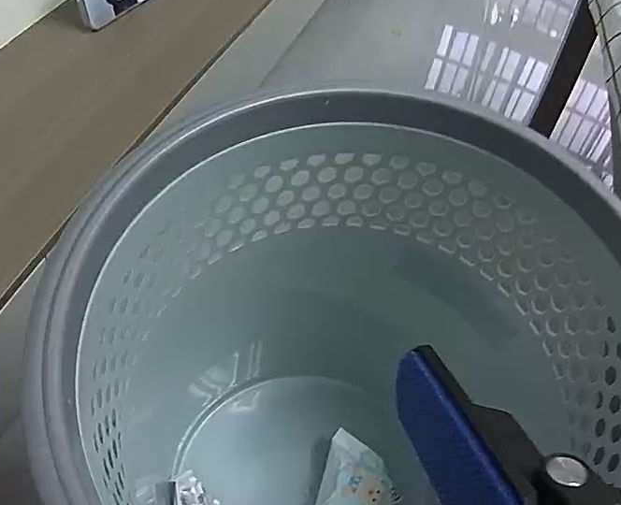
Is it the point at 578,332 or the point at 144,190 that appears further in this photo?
the point at 578,332

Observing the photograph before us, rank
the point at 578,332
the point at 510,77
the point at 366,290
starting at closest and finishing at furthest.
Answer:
the point at 578,332
the point at 366,290
the point at 510,77

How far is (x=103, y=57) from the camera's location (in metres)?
0.756

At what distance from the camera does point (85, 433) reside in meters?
0.168

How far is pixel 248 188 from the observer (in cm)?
26.8

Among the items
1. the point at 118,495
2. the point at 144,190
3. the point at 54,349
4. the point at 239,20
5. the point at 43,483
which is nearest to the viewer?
the point at 43,483

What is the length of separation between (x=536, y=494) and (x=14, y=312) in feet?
1.799

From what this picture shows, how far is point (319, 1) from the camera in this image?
125.6 centimetres

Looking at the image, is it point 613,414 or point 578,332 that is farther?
point 578,332

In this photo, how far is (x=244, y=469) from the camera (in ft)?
1.201

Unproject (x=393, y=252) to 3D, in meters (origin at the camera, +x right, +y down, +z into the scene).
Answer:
(0.048, 0.000, 0.328)

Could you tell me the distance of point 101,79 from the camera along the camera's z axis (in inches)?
28.50

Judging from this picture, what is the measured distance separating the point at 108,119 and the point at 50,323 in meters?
0.572

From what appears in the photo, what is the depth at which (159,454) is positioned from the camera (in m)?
0.325

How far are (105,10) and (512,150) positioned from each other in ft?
2.466

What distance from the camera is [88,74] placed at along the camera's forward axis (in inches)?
28.69

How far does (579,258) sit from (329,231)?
0.445ft

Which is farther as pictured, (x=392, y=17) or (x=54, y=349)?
(x=392, y=17)

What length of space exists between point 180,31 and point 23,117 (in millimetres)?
294

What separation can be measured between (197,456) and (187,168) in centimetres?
21.7

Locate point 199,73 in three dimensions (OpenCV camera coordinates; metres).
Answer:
(-0.152, -0.252, 0.769)

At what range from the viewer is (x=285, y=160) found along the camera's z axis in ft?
0.881

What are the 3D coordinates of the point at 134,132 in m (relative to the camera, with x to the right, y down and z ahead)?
(-0.216, -0.148, 0.673)
